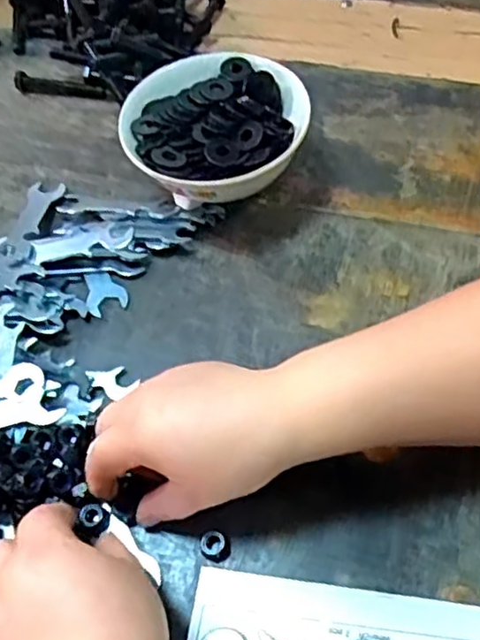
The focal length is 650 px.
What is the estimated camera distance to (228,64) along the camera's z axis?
52.3cm

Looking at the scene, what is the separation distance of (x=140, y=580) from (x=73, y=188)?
1.119 feet

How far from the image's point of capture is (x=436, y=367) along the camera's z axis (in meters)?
0.315

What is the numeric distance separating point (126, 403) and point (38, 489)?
82mm

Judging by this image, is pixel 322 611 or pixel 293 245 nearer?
pixel 322 611

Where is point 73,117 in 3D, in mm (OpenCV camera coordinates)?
(-146, -179, 606)

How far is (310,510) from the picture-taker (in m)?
0.386

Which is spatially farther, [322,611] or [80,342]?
[80,342]

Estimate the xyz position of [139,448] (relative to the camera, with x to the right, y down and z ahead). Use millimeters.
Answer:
(-51, 67, 337)

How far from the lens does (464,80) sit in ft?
1.904

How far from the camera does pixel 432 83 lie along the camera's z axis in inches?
22.96

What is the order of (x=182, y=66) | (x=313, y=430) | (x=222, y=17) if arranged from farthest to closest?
(x=222, y=17) > (x=182, y=66) > (x=313, y=430)

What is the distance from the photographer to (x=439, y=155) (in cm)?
53.2

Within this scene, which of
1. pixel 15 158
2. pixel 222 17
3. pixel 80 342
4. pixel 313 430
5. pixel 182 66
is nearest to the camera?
pixel 313 430

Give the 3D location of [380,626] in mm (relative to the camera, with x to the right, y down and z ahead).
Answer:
(76, 166, 339)

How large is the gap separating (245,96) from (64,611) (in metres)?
0.374

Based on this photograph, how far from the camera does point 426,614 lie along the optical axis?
0.338m

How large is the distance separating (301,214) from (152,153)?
4.74 inches

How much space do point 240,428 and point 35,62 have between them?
47.9 centimetres

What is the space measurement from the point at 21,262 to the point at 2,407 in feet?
0.403

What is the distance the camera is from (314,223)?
505 mm

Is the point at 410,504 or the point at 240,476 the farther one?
the point at 410,504

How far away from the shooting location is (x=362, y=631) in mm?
339
